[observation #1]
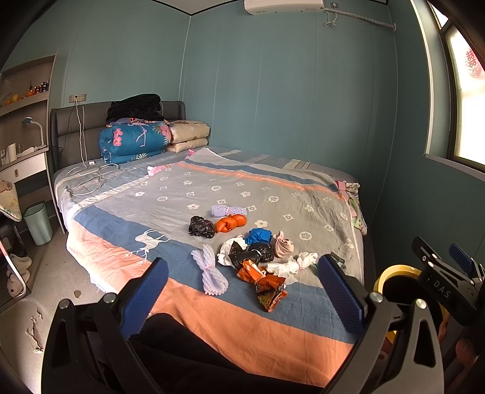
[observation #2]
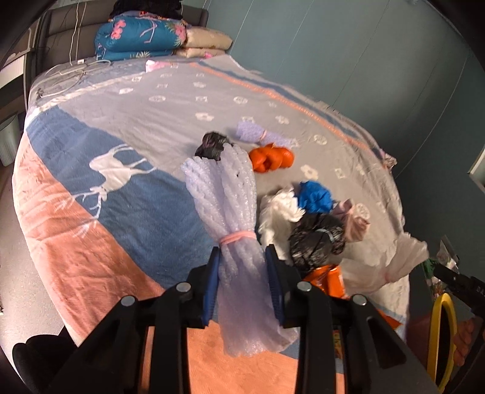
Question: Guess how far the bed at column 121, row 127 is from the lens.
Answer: around 285 mm

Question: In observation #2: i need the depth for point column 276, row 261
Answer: around 101 mm

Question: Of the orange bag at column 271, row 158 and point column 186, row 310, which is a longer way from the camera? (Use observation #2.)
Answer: the orange bag at column 271, row 158

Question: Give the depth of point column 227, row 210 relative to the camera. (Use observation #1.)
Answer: around 681 mm

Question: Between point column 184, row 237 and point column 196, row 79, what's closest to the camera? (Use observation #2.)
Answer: point column 184, row 237

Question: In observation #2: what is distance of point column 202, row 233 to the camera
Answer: around 211 mm

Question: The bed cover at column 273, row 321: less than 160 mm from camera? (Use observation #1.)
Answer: no

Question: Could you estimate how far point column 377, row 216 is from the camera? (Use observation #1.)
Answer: around 1449 mm

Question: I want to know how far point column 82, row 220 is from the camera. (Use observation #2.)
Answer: around 150 mm

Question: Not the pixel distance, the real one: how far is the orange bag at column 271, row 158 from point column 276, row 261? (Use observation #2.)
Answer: around 249 mm

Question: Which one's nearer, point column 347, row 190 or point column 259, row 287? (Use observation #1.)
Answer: point column 259, row 287

